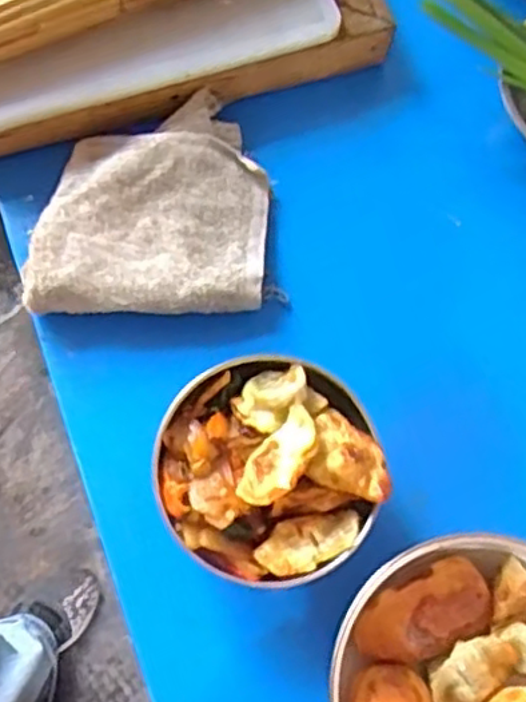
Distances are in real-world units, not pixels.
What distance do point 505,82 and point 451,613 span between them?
398 millimetres

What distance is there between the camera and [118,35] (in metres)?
0.602

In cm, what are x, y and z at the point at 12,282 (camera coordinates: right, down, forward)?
(-43.8, -11.9, 136.5)

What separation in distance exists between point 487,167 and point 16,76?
1.315 ft

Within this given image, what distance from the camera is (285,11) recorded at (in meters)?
0.619

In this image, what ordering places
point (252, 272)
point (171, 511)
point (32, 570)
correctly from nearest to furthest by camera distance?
point (171, 511)
point (252, 272)
point (32, 570)

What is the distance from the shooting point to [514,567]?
49.4 centimetres

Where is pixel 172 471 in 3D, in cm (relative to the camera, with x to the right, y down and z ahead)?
(-5.7, 7.5, 49.9)

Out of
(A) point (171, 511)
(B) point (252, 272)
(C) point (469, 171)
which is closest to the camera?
(A) point (171, 511)

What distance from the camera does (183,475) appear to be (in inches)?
19.65

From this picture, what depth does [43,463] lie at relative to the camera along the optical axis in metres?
1.280

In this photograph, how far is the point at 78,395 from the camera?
0.587 m

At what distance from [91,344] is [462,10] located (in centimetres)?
37.6

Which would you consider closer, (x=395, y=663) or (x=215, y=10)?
(x=395, y=663)

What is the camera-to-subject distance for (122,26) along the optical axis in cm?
60.1

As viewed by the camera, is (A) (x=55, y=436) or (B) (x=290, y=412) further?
(A) (x=55, y=436)

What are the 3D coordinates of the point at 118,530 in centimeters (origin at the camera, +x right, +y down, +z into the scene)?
(-10.9, 13.4, 59.5)

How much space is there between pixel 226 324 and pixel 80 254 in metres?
0.117

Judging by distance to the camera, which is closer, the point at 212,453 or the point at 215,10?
the point at 212,453

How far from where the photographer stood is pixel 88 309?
56.9cm

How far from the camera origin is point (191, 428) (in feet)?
1.675

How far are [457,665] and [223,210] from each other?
0.351 meters

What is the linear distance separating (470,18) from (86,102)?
30.1 centimetres
